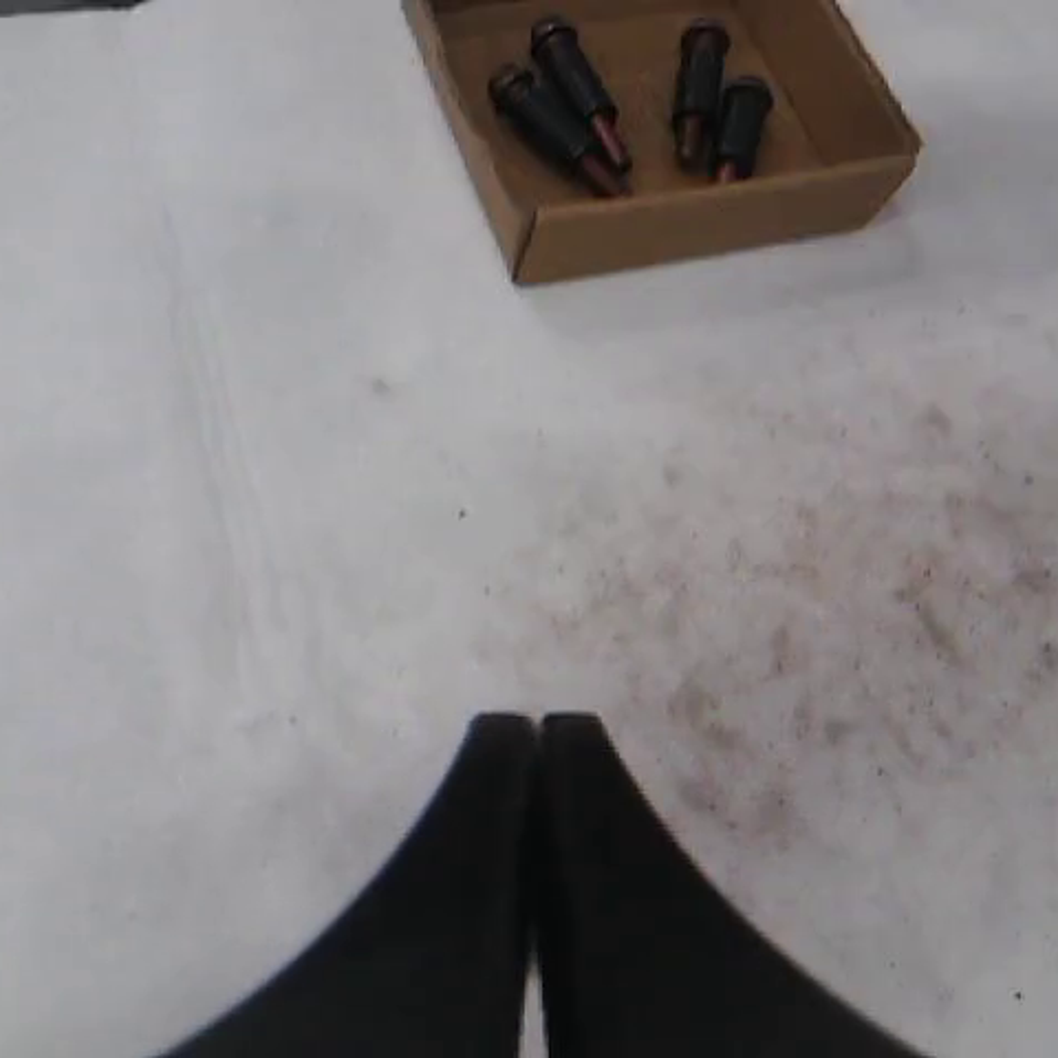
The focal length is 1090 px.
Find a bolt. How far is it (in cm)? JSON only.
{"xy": [554, 49], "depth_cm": 43.2}
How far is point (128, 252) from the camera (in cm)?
37.4
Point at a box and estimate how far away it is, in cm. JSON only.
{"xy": [834, 100], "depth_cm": 44.1}
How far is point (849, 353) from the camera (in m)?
0.406
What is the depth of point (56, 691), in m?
0.302
